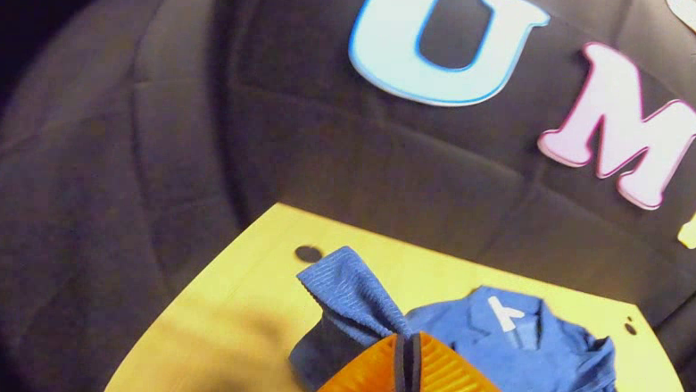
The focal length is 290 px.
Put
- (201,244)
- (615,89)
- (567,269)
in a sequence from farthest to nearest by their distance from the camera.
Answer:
(201,244) > (567,269) > (615,89)

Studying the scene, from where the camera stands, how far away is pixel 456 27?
1.173ft

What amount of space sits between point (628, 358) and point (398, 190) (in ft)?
2.43

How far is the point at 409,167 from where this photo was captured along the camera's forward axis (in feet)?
1.68

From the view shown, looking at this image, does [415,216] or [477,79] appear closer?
[477,79]

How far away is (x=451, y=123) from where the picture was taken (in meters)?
0.45

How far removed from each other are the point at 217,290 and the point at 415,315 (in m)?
0.32

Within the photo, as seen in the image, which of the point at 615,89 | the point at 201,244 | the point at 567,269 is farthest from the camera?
the point at 201,244

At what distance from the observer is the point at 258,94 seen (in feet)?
1.68

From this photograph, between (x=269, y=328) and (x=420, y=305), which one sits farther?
(x=420, y=305)

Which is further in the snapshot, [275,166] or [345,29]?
[275,166]

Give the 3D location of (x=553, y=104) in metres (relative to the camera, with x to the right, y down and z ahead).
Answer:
(0.331, -0.194, 0.370)

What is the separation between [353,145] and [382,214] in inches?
6.81

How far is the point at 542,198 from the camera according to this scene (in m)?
0.46

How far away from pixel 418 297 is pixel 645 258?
2.125 ft

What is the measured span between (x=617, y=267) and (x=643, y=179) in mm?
294

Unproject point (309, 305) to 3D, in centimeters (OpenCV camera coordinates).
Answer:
(-6.5, 18.5, 40.2)

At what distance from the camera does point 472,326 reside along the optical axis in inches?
16.03

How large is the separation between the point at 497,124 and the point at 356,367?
1.521ft

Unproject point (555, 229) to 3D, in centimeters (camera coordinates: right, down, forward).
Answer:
(42.7, 6.7, 47.5)

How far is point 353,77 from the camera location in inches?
17.77

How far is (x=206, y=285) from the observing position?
393mm

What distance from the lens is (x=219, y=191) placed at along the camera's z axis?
2.264ft
